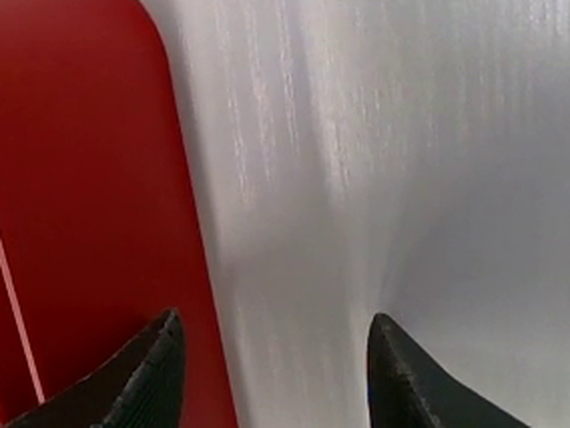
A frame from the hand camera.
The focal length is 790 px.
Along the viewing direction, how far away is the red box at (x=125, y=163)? ~5.5 in.
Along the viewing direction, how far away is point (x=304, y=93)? ~5.7 in.
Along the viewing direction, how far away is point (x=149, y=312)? ~5.6 in.
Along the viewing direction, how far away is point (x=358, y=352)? ~6.1 in.
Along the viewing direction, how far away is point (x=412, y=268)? ~5.7 in.
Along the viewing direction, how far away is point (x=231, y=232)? ~6.3 in.
